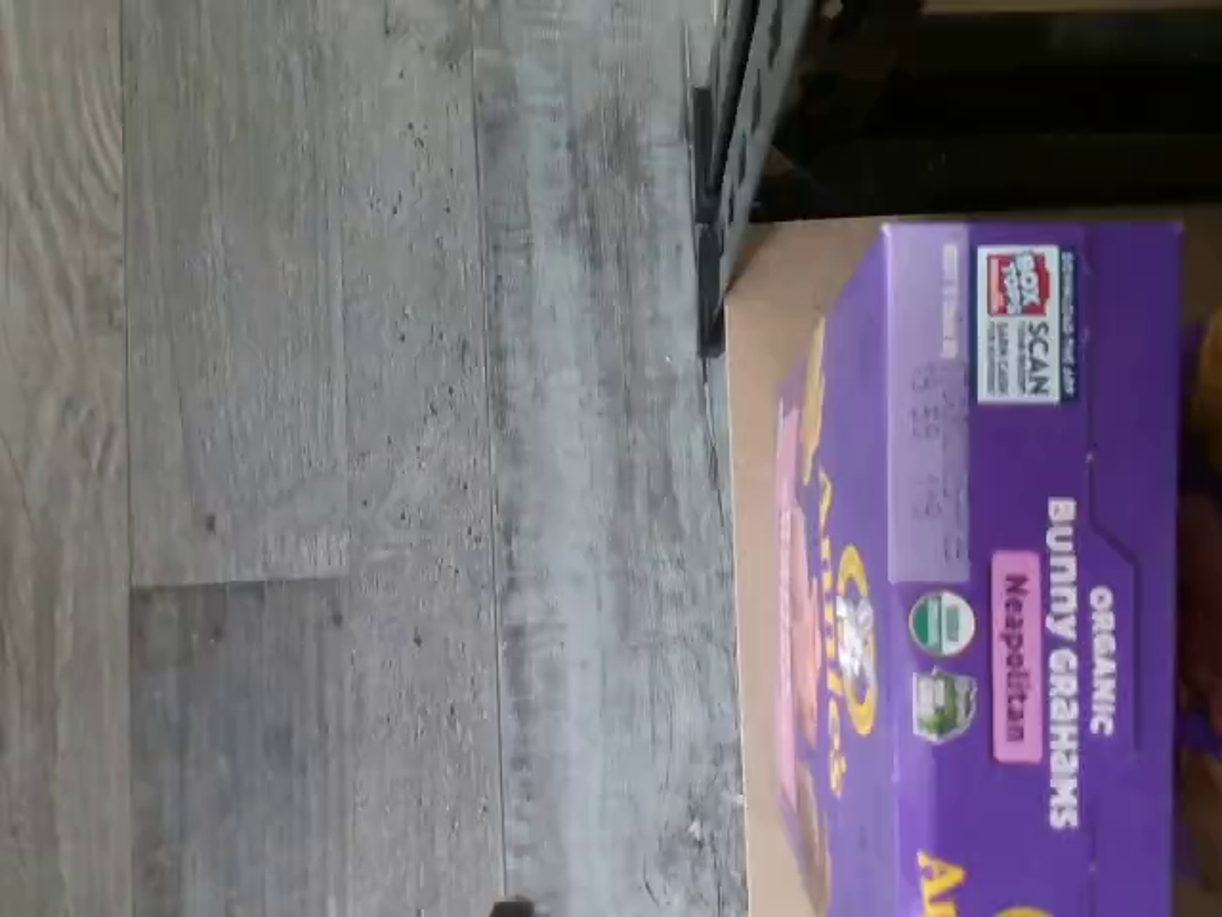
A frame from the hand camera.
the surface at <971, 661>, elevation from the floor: 274mm
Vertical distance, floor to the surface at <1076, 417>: 276mm
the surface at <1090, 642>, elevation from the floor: 275mm
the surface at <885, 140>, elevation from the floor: 135mm
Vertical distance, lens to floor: 453mm
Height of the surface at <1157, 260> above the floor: 275mm
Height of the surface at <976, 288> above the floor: 275mm
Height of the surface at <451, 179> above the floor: 0mm
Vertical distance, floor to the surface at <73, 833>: 0mm
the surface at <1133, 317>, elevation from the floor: 275mm
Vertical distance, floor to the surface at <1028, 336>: 275mm
